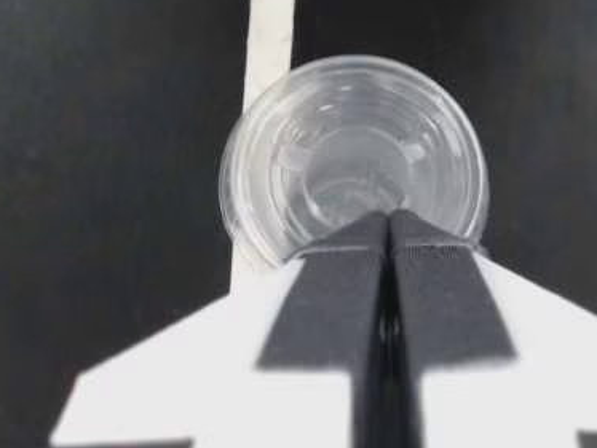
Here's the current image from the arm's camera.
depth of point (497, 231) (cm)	20.4
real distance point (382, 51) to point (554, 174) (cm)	4.4
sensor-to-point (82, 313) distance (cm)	20.2
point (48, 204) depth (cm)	20.7
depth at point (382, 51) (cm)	21.3
